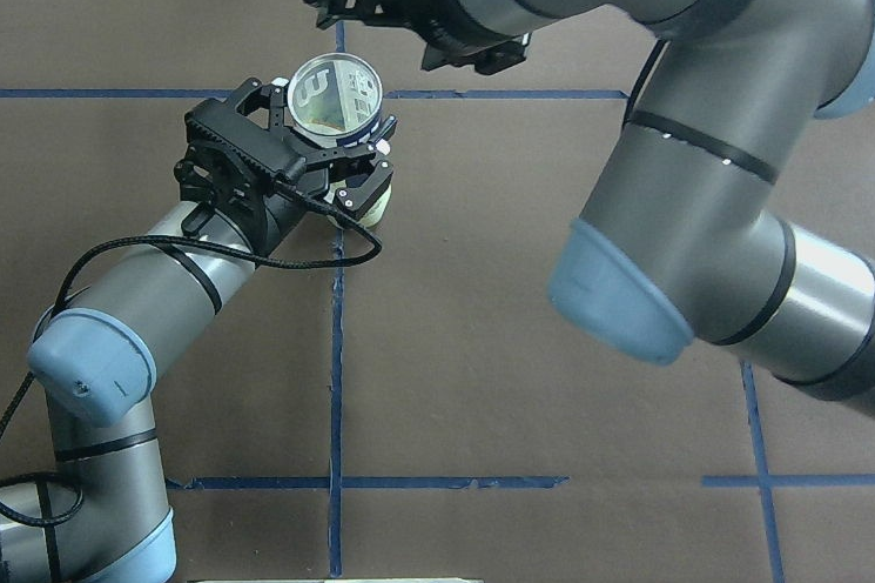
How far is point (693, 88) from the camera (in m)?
0.381
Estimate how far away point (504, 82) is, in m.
0.903
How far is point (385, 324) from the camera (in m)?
0.810
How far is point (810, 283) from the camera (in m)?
0.391
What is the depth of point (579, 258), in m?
0.404
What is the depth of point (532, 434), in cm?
77.3
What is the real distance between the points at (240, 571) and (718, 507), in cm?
43.8
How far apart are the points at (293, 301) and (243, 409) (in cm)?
11.3
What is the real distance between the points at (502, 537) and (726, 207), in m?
0.474
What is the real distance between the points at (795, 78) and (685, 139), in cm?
5.4
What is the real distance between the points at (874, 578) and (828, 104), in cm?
56.2
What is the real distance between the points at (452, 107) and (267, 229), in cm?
36.9
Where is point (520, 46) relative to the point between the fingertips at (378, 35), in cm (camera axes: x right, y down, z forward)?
9.2, 2.1, -7.4
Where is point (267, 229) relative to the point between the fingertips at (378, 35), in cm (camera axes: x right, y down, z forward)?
-8.0, 14.4, -2.9
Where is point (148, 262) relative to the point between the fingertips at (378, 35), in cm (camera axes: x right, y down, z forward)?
-15.4, 16.4, -7.1
